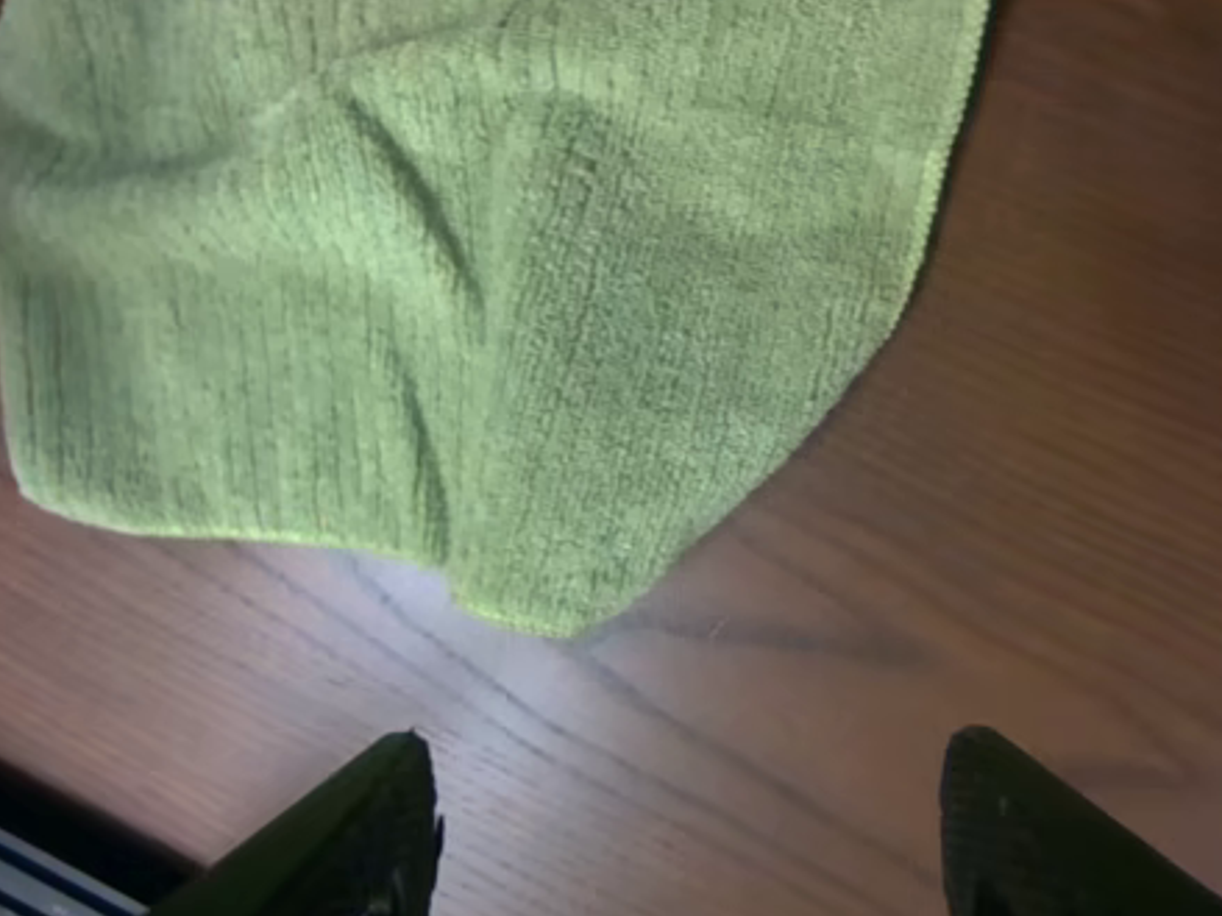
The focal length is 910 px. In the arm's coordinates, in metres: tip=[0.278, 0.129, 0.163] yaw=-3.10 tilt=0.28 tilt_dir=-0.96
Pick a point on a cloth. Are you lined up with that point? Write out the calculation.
Cloth: pixel (463, 249)
Spot straight below the gripper: (771, 474)
Gap right in the image ≈ -0.091 m
Gap up in the image ≈ 0.064 m
Image right, in the arm's axes = (cos(yaw), sin(yaw)) = (cos(-3.10), sin(-3.10)) = (-0.999, -0.042)
Image up, in the arm's axes = (-sin(yaw), cos(yaw)) = (0.042, -0.999)
Move = gap right × image right + gap up × image up = -0.091 × (-0.999, -0.042) + 0.064 × (0.042, -0.999) = (0.094, -0.060) m
Goal = tip + move = (0.278, 0.129) + (0.094, -0.060) = (0.372, 0.069) m
Distance to move = √(0.094² + (-0.060)²) = 0.112 m
Lined up (within 0.02 m)? 0.112 ≥ 0.02, so no
